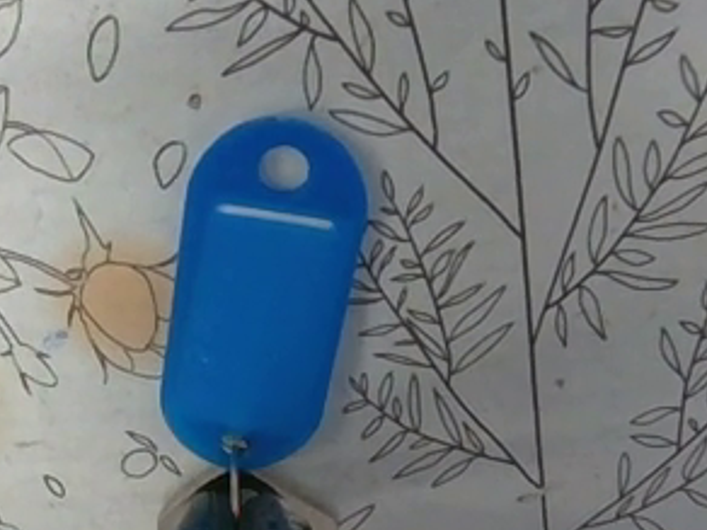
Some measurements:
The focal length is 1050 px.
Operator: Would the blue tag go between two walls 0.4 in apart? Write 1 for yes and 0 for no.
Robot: 0
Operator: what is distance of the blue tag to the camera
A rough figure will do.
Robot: 5 in.
